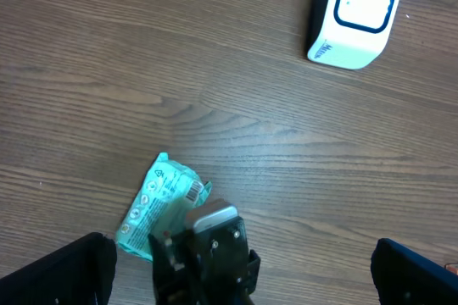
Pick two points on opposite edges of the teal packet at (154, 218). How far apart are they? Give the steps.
Real size ≈ 11.8 cm
Opposite edges: (131, 254), (188, 168)
Size in the image = √((188 − 131)² + (254 − 168)²) = 103 px
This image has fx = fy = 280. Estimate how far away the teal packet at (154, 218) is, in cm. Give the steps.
Depth = focal length × real size / size in the image = 280 × 11.8 / 103 = 32.1 cm
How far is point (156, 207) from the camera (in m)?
0.326
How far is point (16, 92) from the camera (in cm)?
32.7
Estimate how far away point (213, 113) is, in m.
0.365
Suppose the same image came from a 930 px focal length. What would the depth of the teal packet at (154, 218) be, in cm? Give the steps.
Depth = focal length × real size / size in the image = 930 × 11.8 / 103 = 106.5 cm
